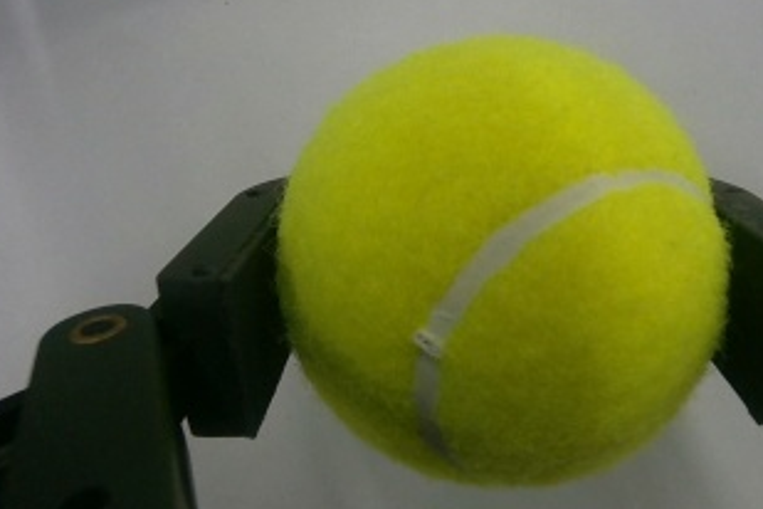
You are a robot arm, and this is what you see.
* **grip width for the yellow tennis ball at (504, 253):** 6.2 cm
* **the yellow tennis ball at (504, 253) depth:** 6.3 cm
